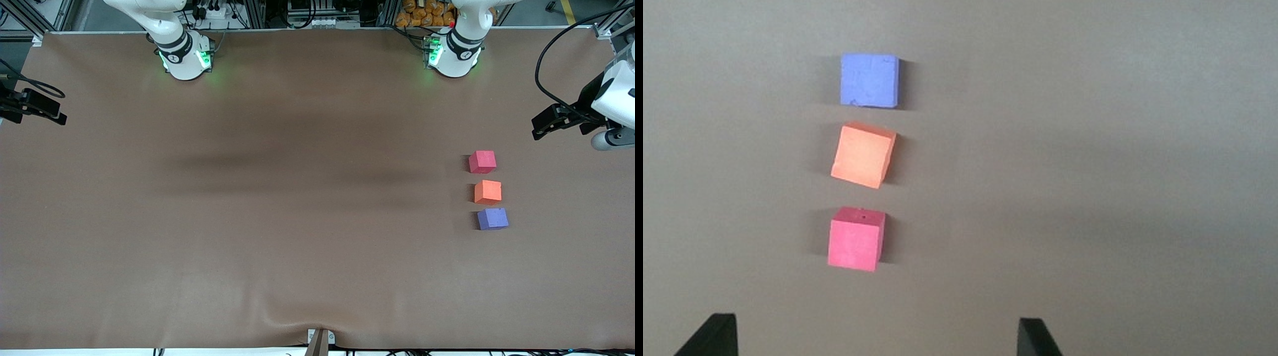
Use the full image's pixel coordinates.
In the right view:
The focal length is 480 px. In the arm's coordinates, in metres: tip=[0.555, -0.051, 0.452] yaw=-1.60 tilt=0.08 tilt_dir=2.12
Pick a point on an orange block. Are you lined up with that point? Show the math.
Orange block: pixel (864, 156)
Spot straight below the gripper: (925, 165)
Gap right in the image ≈ -0.070 m
Gap up in the image ≈ 0.020 m
Image right, in the arm's axes = (cos(yaw), sin(yaw)) = (cos(-1.60), sin(-1.60)) = (-0.029, -1.000)
Image up, in the arm's axes = (-sin(yaw), cos(yaw)) = (1.000, -0.029)
Move = gap right × image right + gap up × image up = -0.070 × (-0.029, -1.000) + 0.020 × (1.000, -0.029) = (0.022, 0.069) m
Goal = tip + move = (0.555, -0.051) + (0.022, 0.069) = (0.577, 0.018) m
Length of the move = √(0.022² + 0.069²) = 0.072 m
Lined up (within 0.02 m)? 0.072 ≥ 0.02, so no
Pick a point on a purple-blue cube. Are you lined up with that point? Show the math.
Purple-blue cube: pixel (870, 78)
Spot straight below the gripper: (925, 165)
Gap right in the image ≈ -0.060 m
Gap up in the image ≈ 0.109 m
Image right, in the arm's axes = (cos(yaw), sin(yaw)) = (cos(-1.60), sin(-1.60)) = (-0.029, -1.000)
Image up, in the arm's axes = (-sin(yaw), cos(yaw)) = (1.000, -0.029)
Move = gap right × image right + gap up × image up = -0.060 × (-0.029, -1.000) + 0.109 × (1.000, -0.029) = (0.111, 0.057) m
Goal = tip + move = (0.555, -0.051) + (0.111, 0.057) = (0.666, 0.006) m
Length of the move = √(0.111² + 0.057²) = 0.125 m
Lined up (within 0.02 m)? 0.125 ≥ 0.02, so no
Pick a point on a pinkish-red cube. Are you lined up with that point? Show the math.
Pinkish-red cube: pixel (857, 240)
Spot straight below the gripper: (925, 165)
Gap right in the image ≈ -0.083 m
Gap up in the image ≈ -0.082 m
Image right, in the arm's axes = (cos(yaw), sin(yaw)) = (cos(-1.60), sin(-1.60)) = (-0.029, -1.000)
Image up, in the arm's axes = (-sin(yaw), cos(yaw)) = (1.000, -0.029)
Move = gap right × image right + gap up × image up = -0.083 × (-0.029, -1.000) + (-0.082) × (1.000, -0.029) = (-0.080, 0.085) m
Goal = tip + move = (0.555, -0.051) + (-0.080, 0.085) = (0.475, 0.034) m
Length of the move = √((-0.080)² + 0.085²) = 0.117 m
Lined up (within 0.02 m)? 0.117 ≥ 0.02, so no
